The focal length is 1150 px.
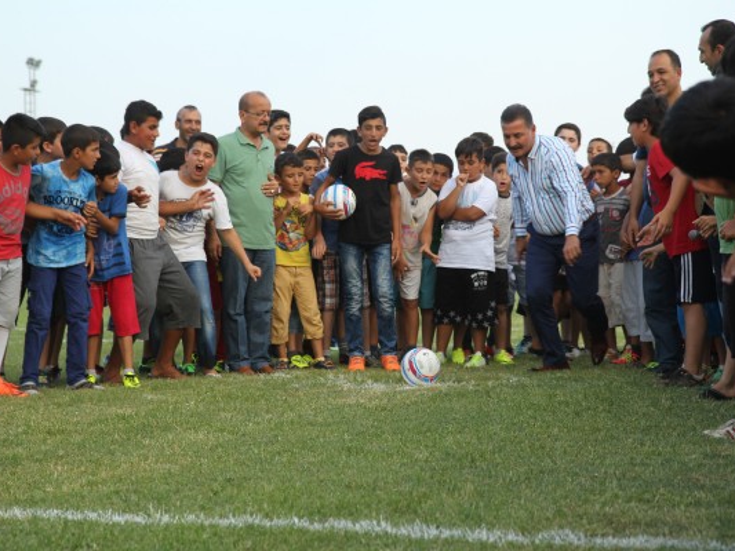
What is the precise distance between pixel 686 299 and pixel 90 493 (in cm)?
472

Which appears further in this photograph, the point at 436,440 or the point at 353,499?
the point at 436,440

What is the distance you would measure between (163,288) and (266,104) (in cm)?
198

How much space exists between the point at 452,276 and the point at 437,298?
275mm

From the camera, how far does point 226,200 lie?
10193 mm

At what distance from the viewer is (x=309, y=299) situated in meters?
10.7

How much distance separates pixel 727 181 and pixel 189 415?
442 centimetres

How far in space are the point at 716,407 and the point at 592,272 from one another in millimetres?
3376

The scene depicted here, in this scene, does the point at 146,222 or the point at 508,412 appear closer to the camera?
the point at 508,412

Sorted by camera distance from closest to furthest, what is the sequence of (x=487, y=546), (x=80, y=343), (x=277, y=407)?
(x=487, y=546) → (x=277, y=407) → (x=80, y=343)

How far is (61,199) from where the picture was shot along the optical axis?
860cm

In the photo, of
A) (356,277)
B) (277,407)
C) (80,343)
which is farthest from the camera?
(356,277)

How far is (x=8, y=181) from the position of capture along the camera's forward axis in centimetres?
819

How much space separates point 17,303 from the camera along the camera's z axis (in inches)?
333

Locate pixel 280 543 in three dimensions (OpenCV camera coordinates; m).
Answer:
(-0.29, 0.89, 3.83)

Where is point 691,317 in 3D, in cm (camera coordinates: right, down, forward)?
(224, 29, 794)

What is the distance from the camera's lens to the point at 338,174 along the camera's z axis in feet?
34.7

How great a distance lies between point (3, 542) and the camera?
3923 mm

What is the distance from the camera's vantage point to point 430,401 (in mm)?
7393

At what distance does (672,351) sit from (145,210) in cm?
440

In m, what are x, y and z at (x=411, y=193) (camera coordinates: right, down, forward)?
(0.44, -0.81, 11.39)

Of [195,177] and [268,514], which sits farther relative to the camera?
[195,177]

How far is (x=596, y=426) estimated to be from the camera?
6225 millimetres
